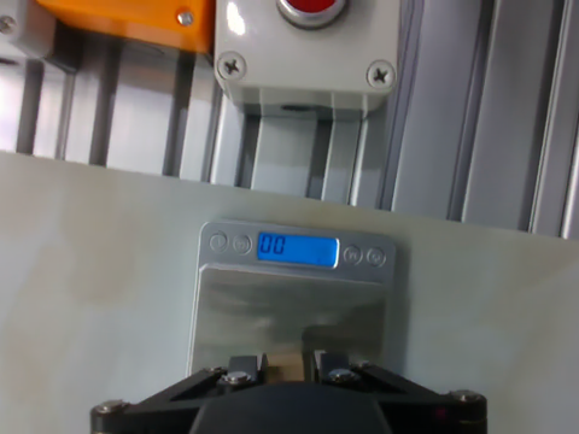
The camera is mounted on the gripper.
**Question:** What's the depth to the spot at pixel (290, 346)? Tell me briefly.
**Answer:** The depth is 284 millimeters.

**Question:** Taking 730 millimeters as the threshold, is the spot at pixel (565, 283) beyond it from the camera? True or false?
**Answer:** False.

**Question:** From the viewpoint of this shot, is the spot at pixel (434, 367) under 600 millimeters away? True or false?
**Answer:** True.

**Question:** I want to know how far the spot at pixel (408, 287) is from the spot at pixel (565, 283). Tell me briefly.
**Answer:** I get 86 millimeters.

